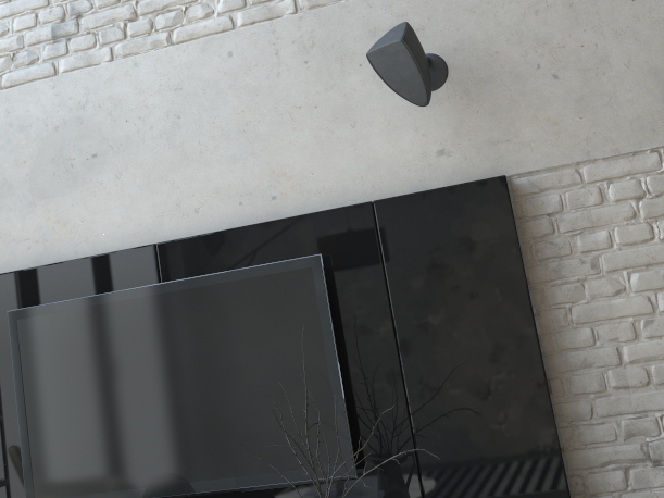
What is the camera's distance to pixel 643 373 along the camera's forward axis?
329 centimetres

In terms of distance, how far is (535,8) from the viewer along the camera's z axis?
11.1ft

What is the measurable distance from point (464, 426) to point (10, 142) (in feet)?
7.18

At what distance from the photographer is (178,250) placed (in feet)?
12.1

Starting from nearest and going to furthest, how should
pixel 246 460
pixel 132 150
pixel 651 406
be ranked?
pixel 651 406 → pixel 246 460 → pixel 132 150

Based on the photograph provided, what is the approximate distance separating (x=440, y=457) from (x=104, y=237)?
5.13ft

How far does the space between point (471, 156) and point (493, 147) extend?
87 mm

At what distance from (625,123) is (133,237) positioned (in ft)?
6.31

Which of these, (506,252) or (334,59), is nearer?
(506,252)

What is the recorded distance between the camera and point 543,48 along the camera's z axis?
3.38 m

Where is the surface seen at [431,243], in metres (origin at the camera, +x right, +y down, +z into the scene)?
(0.35, -0.02, 3.40)

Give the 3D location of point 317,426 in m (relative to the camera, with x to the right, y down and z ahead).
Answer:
(-0.05, 0.61, 3.45)

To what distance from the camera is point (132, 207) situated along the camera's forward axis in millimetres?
3850

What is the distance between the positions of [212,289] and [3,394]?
40.1 inches

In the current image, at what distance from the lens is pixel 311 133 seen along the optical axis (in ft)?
11.9

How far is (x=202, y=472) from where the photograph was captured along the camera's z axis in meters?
3.57

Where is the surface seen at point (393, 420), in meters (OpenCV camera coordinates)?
(0.21, 0.59, 3.44)

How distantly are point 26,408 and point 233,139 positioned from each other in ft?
4.28

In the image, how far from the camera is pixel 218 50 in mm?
3750

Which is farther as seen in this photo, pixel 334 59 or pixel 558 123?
pixel 334 59

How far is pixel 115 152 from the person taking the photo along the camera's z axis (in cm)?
387

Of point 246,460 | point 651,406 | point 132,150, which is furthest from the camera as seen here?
point 132,150

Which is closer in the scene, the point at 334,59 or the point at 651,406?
the point at 651,406
